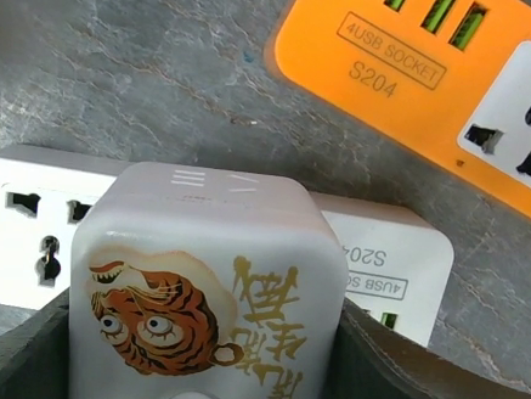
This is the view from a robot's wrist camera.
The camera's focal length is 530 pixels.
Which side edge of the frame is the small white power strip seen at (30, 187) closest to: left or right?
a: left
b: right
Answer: a: left
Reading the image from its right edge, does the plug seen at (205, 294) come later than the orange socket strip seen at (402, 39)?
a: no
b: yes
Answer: b: yes
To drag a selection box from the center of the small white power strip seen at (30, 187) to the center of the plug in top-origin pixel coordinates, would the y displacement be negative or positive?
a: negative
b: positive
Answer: b: positive
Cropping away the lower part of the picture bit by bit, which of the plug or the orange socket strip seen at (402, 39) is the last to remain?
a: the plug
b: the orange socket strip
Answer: b: the orange socket strip
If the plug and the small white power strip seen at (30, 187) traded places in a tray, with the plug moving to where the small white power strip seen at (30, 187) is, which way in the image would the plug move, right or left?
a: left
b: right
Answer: a: left
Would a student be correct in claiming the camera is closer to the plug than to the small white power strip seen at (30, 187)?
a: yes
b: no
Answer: a: yes
